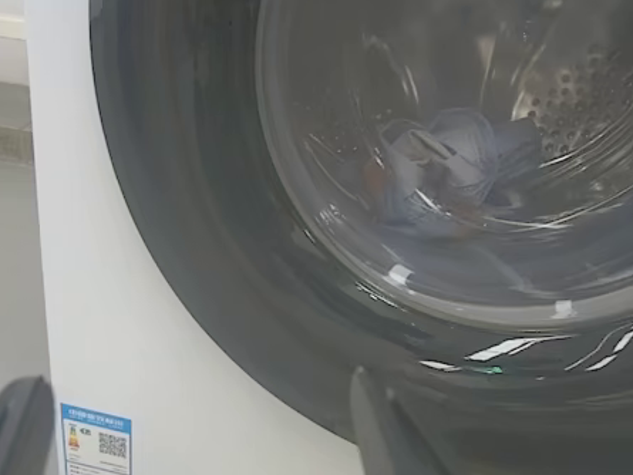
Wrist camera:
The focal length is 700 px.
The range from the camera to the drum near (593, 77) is 18 inches.
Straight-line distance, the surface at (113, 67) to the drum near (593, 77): 12 inches.
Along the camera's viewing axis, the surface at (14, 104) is 54 inches out.
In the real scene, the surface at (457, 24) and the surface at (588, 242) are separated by 7 inches, point to point.
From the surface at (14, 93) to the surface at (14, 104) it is 2 inches.
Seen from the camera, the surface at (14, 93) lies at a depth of 56 inches.
